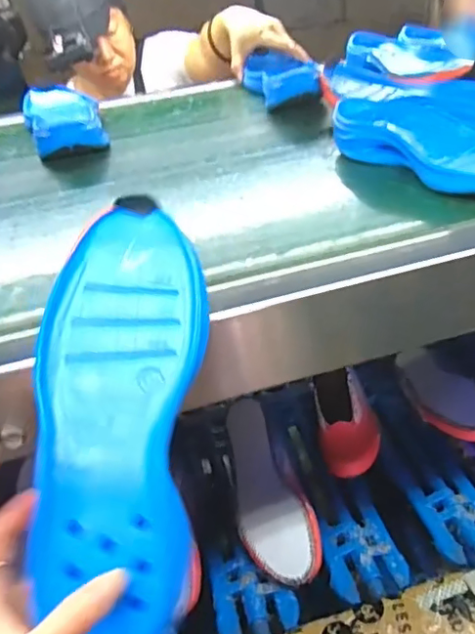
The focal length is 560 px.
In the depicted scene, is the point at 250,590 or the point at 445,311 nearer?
the point at 250,590

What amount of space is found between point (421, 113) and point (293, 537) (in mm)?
506

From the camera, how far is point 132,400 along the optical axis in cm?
36.5

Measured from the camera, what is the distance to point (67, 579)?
319 millimetres

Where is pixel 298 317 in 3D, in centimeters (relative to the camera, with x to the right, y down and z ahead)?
(9.7, 0.5, 87.1)

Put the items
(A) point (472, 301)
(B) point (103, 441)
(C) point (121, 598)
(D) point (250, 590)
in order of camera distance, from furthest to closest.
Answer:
1. (A) point (472, 301)
2. (D) point (250, 590)
3. (B) point (103, 441)
4. (C) point (121, 598)

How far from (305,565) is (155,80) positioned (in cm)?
107.0

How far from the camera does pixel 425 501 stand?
2.326 ft

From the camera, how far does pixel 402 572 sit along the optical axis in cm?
63.4

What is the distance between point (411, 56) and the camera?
88.0 centimetres

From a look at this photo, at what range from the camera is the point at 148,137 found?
80.5 centimetres

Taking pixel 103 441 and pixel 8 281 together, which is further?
pixel 8 281

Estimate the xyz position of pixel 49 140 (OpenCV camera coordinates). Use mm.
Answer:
(-219, -207, 733)

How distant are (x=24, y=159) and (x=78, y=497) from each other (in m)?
0.556

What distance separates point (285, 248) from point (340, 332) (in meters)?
0.428

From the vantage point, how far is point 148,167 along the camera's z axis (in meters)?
0.693

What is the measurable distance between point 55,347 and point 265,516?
0.404 meters

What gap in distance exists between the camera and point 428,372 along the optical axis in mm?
821

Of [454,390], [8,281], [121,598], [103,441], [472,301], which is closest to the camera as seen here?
[121,598]

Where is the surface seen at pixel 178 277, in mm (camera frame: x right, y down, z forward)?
(-37, -24, 385)

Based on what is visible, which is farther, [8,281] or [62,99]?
[62,99]

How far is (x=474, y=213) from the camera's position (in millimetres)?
491

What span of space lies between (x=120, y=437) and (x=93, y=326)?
0.076 m
